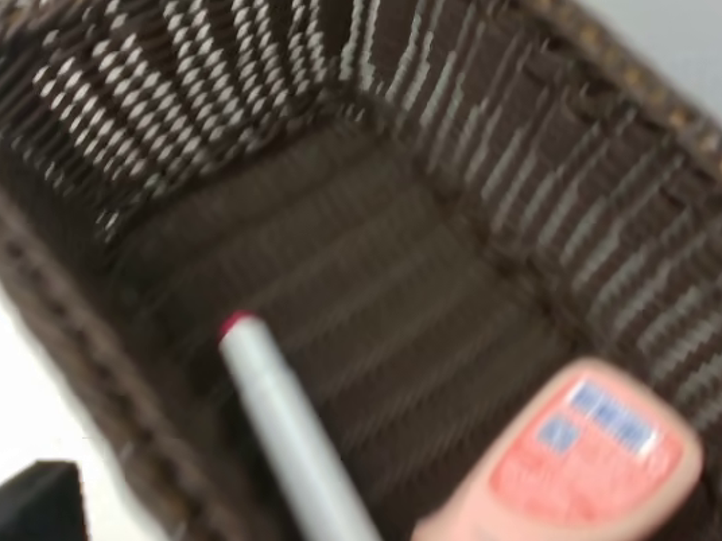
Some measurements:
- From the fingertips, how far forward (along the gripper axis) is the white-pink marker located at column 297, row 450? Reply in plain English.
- The white-pink marker located at column 297, row 450 is 11.3 centimeters ahead.
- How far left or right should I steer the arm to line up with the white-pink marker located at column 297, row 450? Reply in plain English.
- I'd say 2.7 centimeters to the left.
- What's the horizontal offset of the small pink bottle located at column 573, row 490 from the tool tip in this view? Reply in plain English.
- Maybe 5.7 centimeters to the right.
